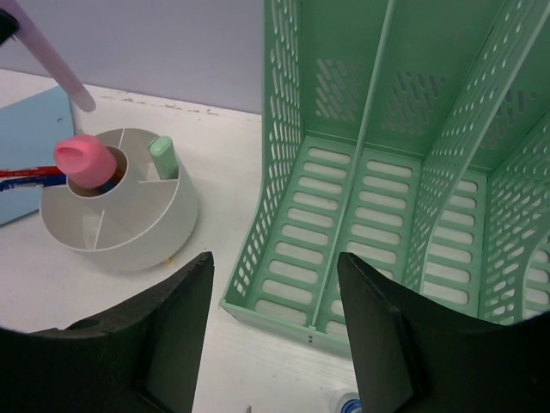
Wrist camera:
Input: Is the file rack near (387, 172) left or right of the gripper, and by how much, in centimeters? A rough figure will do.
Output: 14 cm right
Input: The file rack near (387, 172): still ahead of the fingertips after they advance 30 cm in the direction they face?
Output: No
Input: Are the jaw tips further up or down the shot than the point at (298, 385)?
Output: Up
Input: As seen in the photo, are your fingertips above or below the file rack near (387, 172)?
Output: Below
